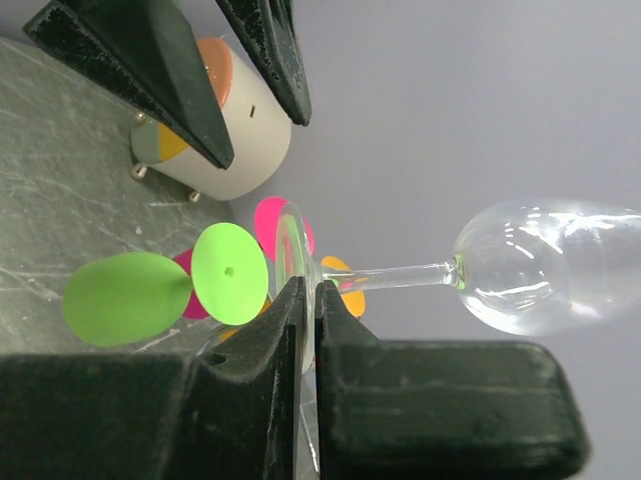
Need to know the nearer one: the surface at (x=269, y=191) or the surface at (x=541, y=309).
The surface at (x=541, y=309).
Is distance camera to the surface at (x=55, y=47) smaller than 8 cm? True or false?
False.
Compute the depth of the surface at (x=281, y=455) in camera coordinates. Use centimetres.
7.0 cm.
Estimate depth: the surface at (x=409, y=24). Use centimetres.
69.7 cm.
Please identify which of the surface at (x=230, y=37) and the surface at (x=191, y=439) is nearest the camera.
The surface at (x=191, y=439).
